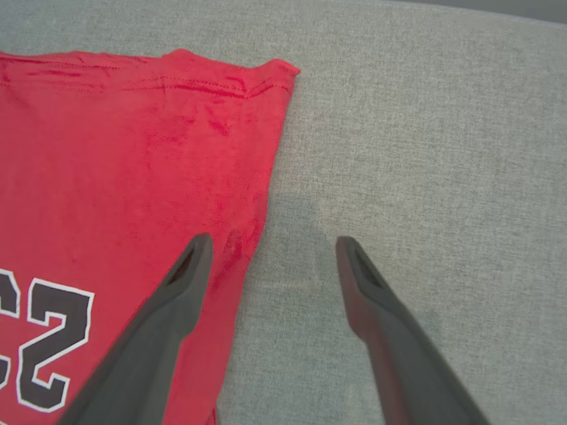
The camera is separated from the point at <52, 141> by 18.3 cm.
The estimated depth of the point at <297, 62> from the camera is 19.3 cm.
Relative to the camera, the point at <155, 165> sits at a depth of 18.3 cm.
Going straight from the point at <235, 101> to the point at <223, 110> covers 0.9 cm.
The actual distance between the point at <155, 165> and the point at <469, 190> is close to 18.6 cm.
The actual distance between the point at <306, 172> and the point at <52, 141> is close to 16.0 cm.
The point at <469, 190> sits 18.6 cm from the camera.
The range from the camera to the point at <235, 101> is 18.5 cm.
